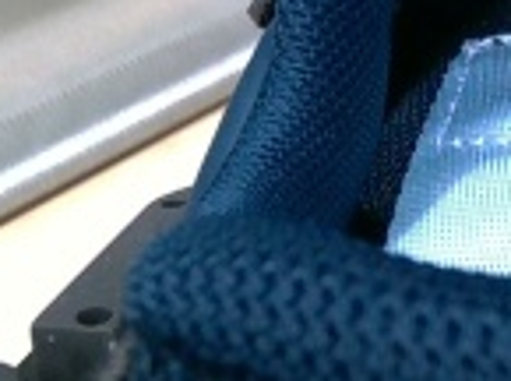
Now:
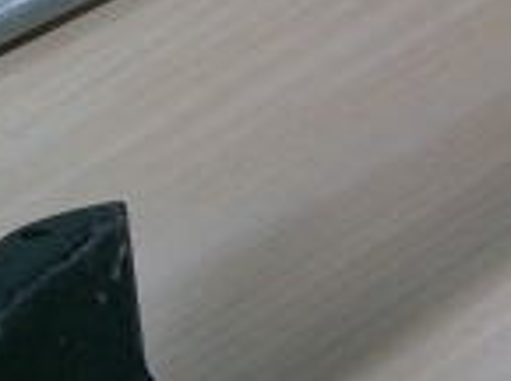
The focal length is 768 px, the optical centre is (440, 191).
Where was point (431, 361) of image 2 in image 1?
out of view
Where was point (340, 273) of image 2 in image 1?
out of view
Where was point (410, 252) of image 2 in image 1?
out of view
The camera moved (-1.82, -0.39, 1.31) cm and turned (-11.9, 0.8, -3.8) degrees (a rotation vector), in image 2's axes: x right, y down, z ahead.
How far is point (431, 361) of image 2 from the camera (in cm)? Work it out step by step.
Match in image 1: out of view, so can't triangulate
Depth ≈ 14.3 cm
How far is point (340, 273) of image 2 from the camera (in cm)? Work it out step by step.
Match in image 1: out of view, so can't triangulate
Depth ≈ 15.0 cm
